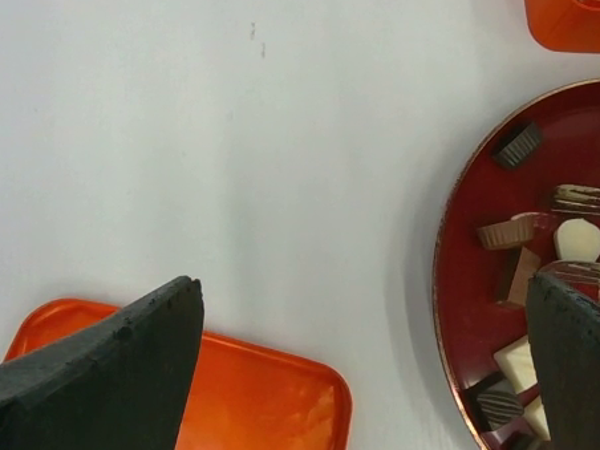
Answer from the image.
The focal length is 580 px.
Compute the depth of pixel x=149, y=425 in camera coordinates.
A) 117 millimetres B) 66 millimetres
A
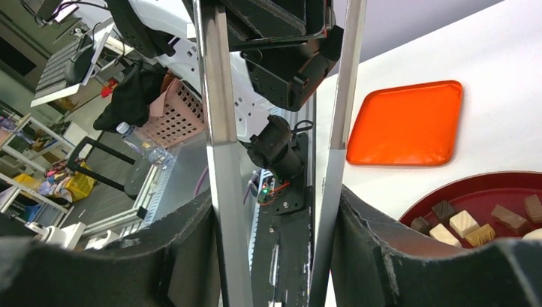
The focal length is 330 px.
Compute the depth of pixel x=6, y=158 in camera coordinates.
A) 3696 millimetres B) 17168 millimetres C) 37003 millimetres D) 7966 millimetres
A
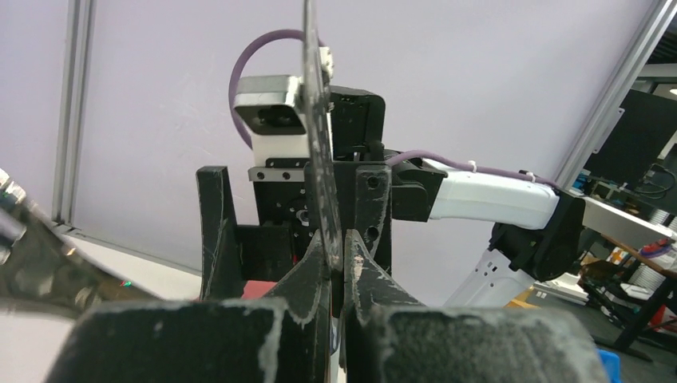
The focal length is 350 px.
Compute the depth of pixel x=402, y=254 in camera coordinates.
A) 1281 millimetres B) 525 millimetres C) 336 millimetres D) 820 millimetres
D
